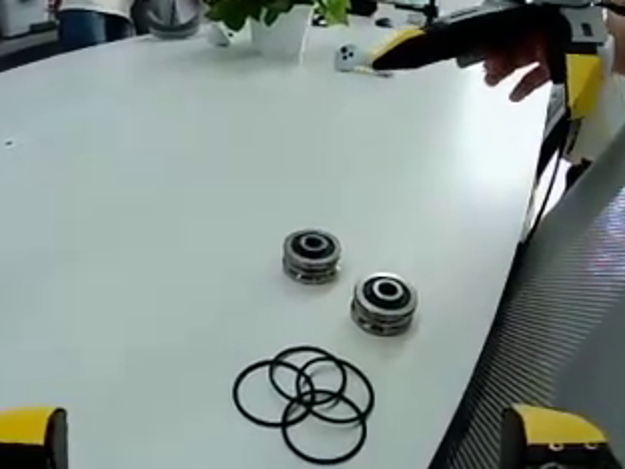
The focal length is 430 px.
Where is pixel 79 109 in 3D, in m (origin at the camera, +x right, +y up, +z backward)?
(-0.368, 0.196, -0.575)

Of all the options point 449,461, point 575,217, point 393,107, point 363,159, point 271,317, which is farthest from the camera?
point 393,107

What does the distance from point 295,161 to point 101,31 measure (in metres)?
1.253

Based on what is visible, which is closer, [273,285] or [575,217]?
[273,285]

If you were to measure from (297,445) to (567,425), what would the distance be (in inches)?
5.56

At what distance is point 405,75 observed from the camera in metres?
0.868

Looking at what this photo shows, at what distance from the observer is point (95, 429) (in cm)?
18.3

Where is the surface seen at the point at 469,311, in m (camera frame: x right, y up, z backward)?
(0.111, -0.055, -0.281)

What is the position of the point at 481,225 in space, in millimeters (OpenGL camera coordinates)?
(160, 8, -378)

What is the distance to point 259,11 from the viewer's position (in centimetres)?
83.0

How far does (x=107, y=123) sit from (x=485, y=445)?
0.570 metres

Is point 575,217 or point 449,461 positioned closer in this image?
point 449,461

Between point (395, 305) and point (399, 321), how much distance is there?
11 mm

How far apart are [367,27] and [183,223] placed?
5.036 feet

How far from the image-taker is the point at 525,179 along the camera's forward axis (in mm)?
473

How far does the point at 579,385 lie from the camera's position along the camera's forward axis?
211 mm

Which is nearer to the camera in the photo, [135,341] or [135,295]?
[135,341]

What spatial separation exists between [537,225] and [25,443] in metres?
0.414

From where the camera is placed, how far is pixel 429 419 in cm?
20.9

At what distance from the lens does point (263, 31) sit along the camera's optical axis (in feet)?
2.879

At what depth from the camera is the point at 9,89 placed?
0.689 m

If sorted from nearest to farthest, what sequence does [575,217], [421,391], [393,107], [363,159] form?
[421,391]
[575,217]
[363,159]
[393,107]

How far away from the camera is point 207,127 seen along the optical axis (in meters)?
0.523
